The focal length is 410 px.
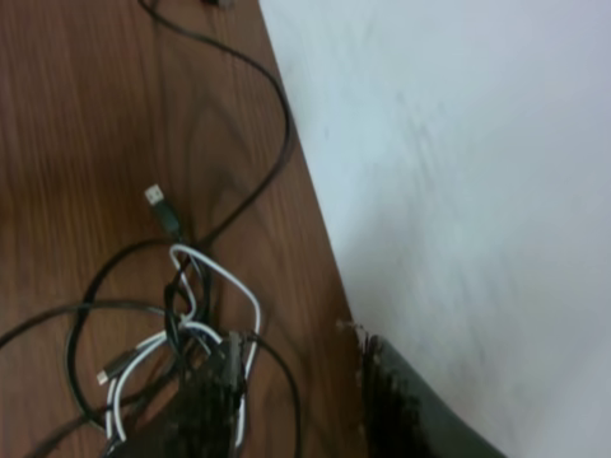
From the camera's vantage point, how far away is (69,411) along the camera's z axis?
0.287 m

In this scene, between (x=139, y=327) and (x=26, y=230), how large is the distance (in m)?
0.111

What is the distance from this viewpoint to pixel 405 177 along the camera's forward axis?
352 millimetres

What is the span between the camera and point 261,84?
449mm

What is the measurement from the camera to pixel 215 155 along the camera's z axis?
39.9cm

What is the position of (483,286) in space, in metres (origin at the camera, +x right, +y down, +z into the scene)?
(0.134, 0.044, 0.313)

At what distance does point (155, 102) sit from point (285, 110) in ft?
0.466

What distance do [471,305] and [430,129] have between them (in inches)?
5.58

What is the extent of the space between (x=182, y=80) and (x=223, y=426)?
0.382 m

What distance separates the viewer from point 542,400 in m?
0.292

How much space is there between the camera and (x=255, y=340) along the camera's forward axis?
0.375m

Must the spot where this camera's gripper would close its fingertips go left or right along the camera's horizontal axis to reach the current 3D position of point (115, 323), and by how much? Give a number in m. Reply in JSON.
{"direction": "left", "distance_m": 0.145}

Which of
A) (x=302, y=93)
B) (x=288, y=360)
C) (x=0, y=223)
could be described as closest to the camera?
(x=0, y=223)

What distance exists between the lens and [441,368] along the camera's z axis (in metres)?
0.359

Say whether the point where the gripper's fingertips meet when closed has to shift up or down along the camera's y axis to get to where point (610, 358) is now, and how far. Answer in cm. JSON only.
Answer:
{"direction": "down", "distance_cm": 4.4}

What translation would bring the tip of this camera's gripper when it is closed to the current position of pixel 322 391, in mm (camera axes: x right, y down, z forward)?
(19, 123, 305)

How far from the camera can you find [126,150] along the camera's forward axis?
1.158 ft

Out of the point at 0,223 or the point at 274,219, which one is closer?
the point at 0,223

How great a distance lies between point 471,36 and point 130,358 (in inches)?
13.50

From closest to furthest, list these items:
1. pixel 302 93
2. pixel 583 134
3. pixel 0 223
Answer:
1. pixel 583 134
2. pixel 0 223
3. pixel 302 93

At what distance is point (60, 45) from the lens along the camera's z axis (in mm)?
344

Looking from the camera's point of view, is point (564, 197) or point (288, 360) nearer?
point (564, 197)

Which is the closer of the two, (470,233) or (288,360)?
(470,233)

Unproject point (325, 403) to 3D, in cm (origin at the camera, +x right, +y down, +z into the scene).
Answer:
(1.9, 16.9, 39.8)

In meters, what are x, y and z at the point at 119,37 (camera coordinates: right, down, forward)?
(-0.172, -0.177, 0.373)

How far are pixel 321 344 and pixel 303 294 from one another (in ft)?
0.171

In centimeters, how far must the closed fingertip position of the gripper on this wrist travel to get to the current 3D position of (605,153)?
23.6
